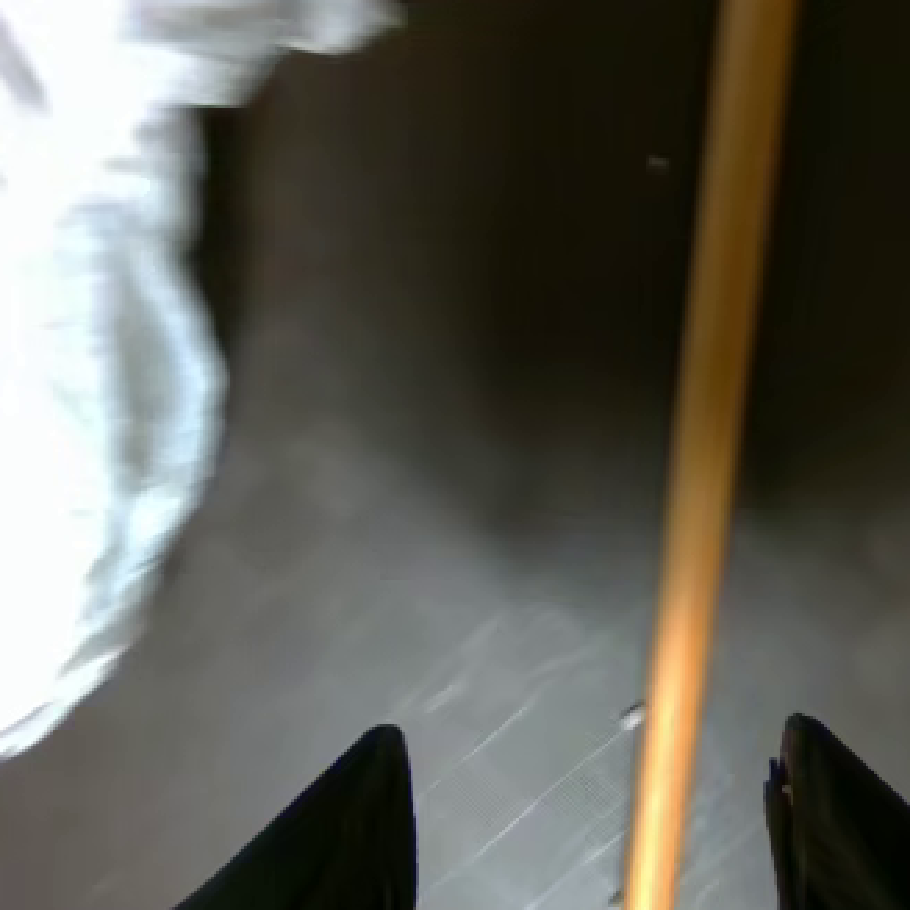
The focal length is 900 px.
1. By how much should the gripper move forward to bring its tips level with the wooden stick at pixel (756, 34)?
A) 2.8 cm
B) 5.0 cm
B) 5.0 cm
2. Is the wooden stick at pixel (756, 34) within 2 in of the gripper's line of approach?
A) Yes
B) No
B) No
